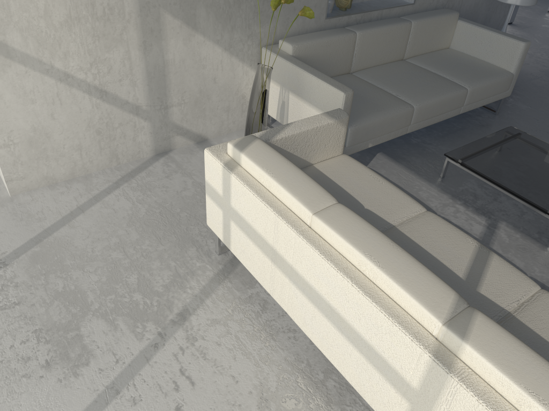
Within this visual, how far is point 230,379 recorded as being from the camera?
1851mm

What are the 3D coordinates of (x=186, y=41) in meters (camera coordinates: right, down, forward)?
(-0.51, -0.96, 2.79)

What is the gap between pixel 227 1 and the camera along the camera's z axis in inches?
110

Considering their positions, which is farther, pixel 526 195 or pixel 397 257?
pixel 526 195

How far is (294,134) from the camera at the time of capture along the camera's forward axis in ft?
7.31

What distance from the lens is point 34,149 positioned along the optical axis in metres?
2.59

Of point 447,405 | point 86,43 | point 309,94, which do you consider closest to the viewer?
point 447,405

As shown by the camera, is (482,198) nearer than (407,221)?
No

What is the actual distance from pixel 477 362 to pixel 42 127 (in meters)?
2.36

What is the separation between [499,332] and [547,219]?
5.98 feet

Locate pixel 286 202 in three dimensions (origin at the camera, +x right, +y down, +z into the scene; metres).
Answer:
(0.04, -0.01, 1.77)

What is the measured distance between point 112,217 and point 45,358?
0.88 metres

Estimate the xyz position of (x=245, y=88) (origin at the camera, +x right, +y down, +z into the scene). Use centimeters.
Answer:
(-20, -80, 323)

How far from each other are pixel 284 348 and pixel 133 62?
69.5 inches

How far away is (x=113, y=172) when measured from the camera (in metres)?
2.90

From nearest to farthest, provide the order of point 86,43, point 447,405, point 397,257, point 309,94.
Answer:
1. point 447,405
2. point 397,257
3. point 86,43
4. point 309,94

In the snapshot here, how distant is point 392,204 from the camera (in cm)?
218

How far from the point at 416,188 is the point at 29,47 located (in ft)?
7.45

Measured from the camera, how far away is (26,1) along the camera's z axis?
7.22ft

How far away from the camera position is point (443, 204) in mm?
2839

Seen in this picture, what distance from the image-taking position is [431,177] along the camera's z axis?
306 centimetres

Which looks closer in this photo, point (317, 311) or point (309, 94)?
point (317, 311)

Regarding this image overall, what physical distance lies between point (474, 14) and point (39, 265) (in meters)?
4.12
